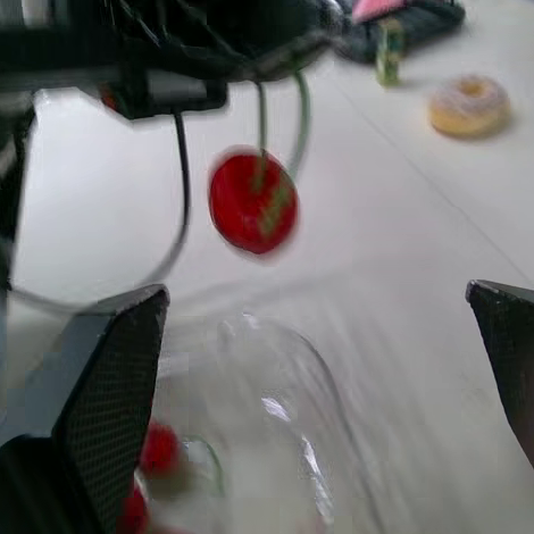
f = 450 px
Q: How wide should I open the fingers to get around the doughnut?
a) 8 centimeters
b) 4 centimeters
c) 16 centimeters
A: a) 8 centimeters
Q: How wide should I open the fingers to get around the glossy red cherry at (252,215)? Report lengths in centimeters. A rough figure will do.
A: 3 centimeters
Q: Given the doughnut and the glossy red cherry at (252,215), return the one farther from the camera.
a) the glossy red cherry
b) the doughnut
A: b) the doughnut
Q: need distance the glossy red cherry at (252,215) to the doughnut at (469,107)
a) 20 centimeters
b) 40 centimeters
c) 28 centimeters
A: b) 40 centimeters
